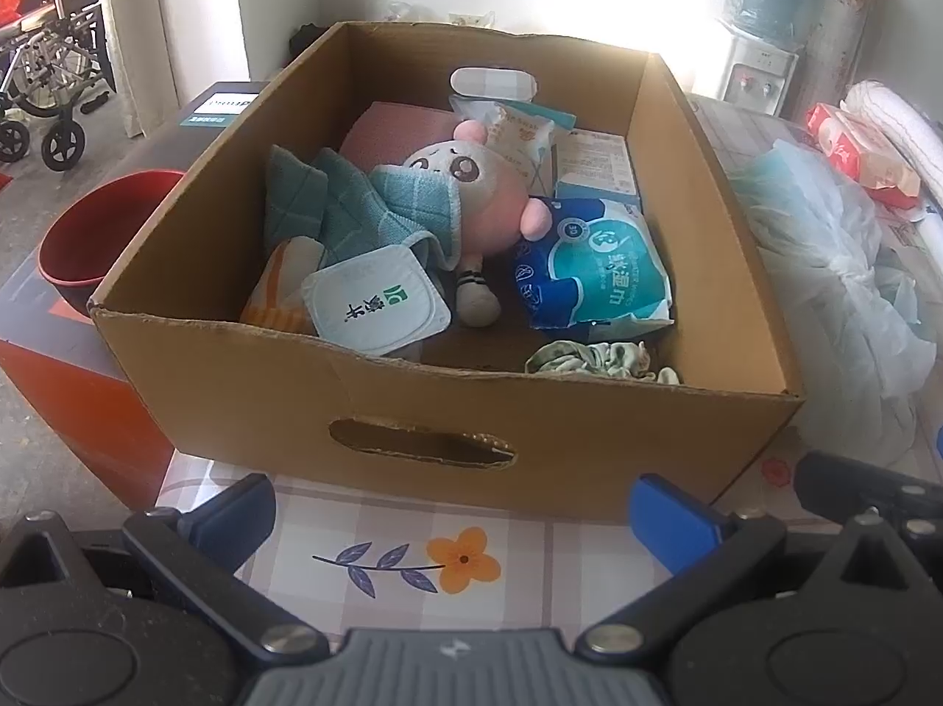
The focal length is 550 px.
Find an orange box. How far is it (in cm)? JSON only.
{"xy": [65, 379], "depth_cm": 40.1}
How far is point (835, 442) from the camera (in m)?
0.280
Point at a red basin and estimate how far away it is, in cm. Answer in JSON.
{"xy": [95, 225], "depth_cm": 42.0}
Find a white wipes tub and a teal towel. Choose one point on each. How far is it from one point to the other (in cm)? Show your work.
White wipes tub: at (375, 309), depth ≈ 25.0 cm
Teal towel: at (338, 203), depth ≈ 34.3 cm
Difference across the image ≈ 8.6 cm
Depth difference = 34.3 - 25.0 = 9.3 cm
Distance = √(difference across the image² + depth difference²) = √(8.6² + 9.3²) = 12.7 cm
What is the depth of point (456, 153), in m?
0.321
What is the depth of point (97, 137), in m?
1.602
